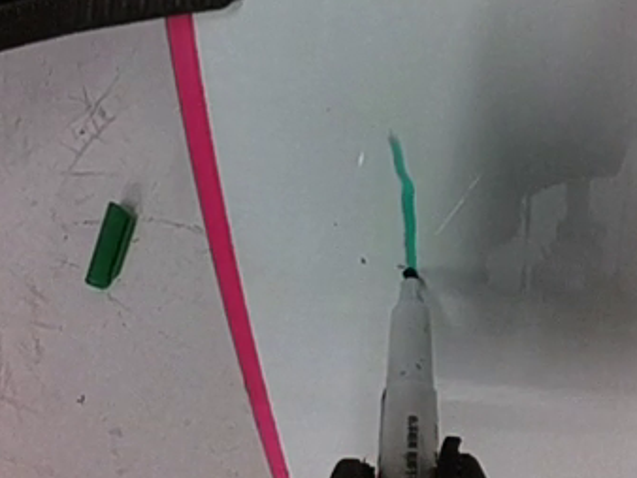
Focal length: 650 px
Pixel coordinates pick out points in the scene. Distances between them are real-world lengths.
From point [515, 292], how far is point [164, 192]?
~22 centimetres.
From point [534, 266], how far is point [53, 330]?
~25 centimetres.
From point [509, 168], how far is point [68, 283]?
~26 centimetres.
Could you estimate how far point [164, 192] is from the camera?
~32 centimetres.
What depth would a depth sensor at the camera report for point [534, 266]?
~13 centimetres.
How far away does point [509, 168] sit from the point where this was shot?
~12 centimetres.
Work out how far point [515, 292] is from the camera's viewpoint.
~13 centimetres.
